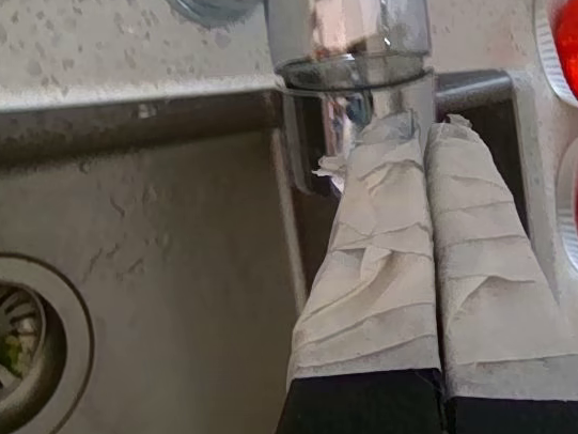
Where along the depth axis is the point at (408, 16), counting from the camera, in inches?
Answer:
The depth at the point at (408, 16) is 7.1 inches.
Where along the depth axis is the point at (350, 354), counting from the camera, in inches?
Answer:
The depth at the point at (350, 354) is 3.3 inches.
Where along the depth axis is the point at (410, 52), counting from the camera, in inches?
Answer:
The depth at the point at (410, 52) is 7.2 inches.
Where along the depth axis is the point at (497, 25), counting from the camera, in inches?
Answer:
The depth at the point at (497, 25) is 15.6 inches.
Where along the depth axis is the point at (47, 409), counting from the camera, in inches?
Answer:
The depth at the point at (47, 409) is 16.3 inches.
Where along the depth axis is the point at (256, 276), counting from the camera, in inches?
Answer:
The depth at the point at (256, 276) is 21.1 inches.
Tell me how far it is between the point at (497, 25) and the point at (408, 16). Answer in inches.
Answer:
The estimated distance from the point at (408, 16) to the point at (497, 25) is 9.5 inches.
